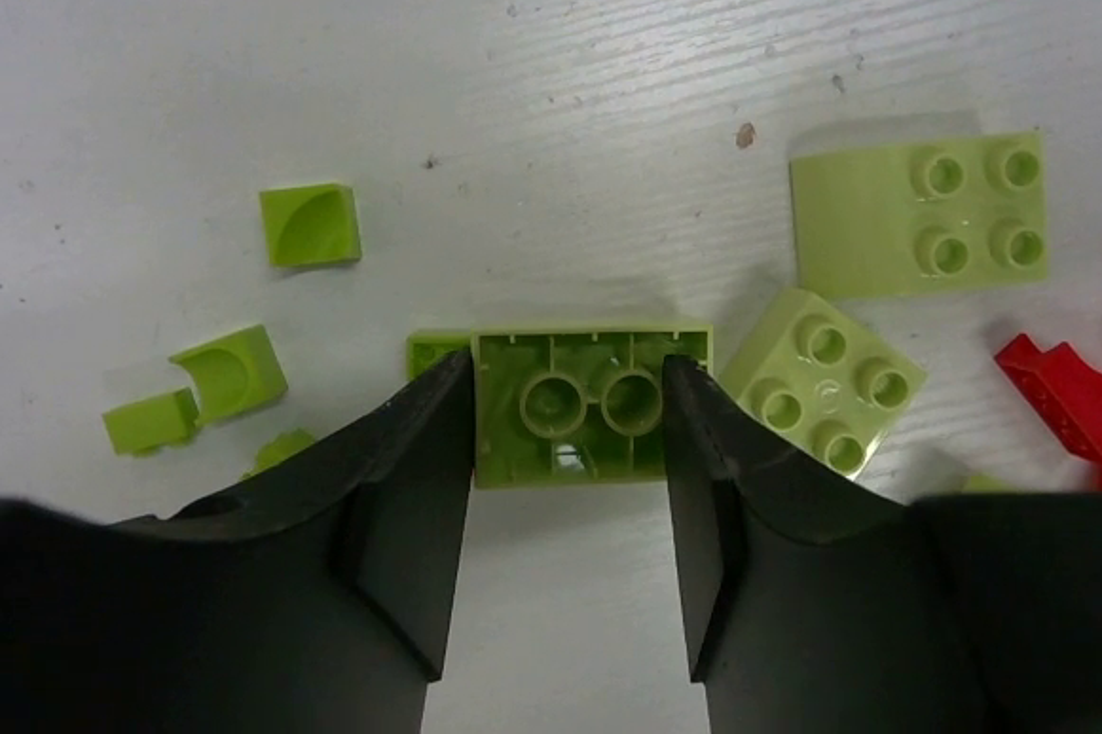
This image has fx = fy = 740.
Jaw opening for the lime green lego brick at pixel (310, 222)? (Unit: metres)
0.018 m.
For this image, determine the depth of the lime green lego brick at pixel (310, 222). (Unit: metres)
0.153 m.
